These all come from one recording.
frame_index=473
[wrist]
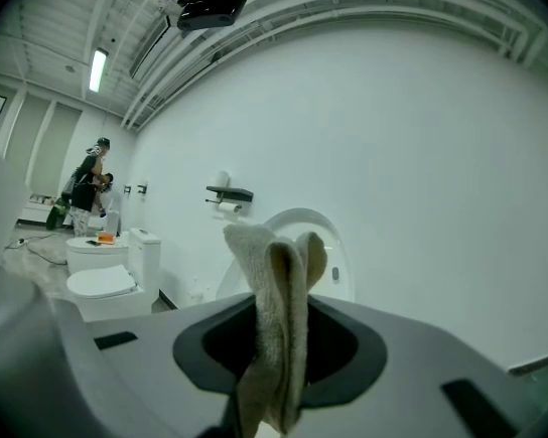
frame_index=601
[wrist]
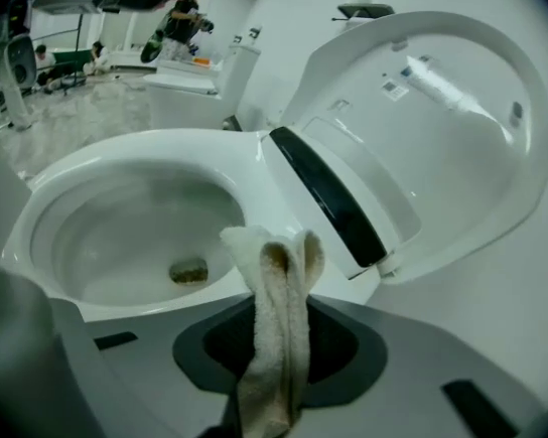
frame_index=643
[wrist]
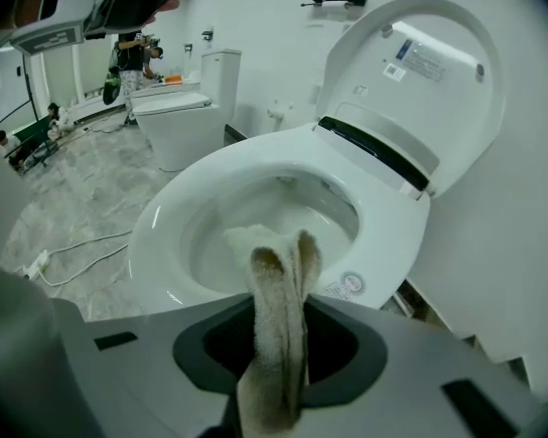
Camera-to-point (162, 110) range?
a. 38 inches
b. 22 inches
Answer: b
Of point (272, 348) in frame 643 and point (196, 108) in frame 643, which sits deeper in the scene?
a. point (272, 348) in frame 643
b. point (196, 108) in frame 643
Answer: b
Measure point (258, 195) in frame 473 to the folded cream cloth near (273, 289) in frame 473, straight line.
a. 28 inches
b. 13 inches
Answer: a
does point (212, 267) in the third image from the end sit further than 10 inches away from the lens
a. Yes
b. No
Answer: a
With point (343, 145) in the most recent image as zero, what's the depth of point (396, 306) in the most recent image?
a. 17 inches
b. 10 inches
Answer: b
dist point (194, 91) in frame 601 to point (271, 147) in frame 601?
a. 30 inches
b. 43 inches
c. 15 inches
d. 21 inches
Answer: a
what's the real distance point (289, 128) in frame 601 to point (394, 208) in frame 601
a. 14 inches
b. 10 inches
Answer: b
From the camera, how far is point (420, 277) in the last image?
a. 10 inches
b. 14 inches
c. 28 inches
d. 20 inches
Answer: d
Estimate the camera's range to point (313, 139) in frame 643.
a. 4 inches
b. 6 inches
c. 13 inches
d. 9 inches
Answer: c
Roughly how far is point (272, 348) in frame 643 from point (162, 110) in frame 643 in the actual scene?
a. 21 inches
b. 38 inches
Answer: b
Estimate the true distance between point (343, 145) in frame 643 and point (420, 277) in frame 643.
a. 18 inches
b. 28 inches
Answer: b
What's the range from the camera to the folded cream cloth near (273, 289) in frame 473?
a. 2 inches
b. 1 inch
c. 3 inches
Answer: c
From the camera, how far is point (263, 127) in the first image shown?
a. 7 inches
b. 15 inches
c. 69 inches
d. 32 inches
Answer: d
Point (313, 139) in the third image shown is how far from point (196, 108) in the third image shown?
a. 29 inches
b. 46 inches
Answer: a
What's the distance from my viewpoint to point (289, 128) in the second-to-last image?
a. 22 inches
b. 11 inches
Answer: b
